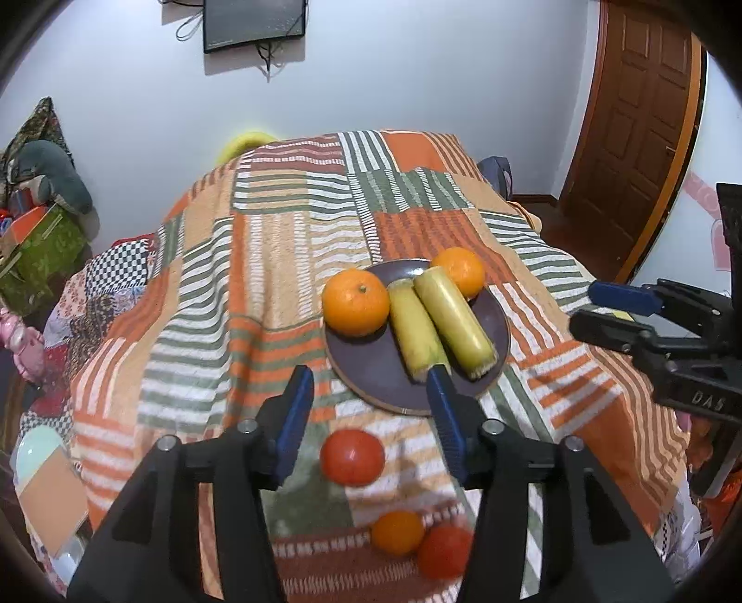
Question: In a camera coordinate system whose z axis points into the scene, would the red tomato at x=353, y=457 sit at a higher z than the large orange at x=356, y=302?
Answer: No.

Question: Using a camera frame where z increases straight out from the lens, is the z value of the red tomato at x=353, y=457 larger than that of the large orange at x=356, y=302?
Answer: No.

